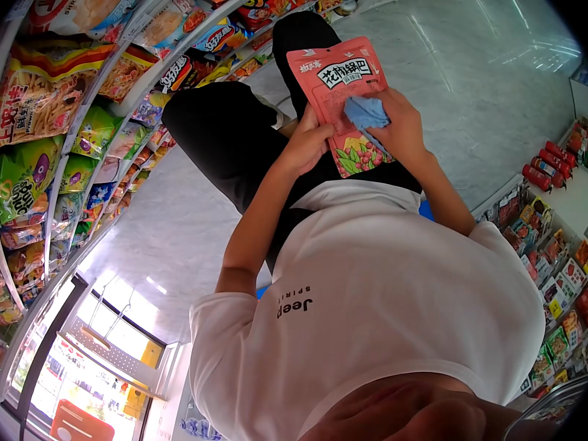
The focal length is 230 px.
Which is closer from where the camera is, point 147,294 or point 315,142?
point 315,142

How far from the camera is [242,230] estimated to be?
0.402m

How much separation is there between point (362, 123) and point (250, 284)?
341 millimetres

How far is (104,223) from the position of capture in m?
0.973

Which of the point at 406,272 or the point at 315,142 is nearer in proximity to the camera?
the point at 406,272

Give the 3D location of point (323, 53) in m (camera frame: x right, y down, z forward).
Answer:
(0.058, -0.304, 0.328)

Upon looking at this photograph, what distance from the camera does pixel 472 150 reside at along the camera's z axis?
114.4 centimetres

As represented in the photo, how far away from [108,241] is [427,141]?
96.29 inches

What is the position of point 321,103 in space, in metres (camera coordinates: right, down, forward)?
(0.049, -0.202, 0.351)

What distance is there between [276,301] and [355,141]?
0.287 m

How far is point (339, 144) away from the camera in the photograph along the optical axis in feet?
1.245

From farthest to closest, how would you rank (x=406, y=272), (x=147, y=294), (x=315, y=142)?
(x=147, y=294), (x=315, y=142), (x=406, y=272)

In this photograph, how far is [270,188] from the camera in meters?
0.376

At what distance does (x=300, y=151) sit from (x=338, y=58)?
195 millimetres

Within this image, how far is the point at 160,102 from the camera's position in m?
0.522

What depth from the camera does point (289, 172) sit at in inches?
14.46

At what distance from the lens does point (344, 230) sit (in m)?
0.329

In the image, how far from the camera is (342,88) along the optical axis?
13.07 inches

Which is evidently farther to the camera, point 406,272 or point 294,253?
point 294,253

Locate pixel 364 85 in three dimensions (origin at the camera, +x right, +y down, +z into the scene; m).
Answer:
(0.125, -0.233, 0.328)

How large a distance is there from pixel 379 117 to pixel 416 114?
70 millimetres

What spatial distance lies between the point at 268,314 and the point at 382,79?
0.434 m

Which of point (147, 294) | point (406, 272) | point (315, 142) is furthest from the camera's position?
point (147, 294)
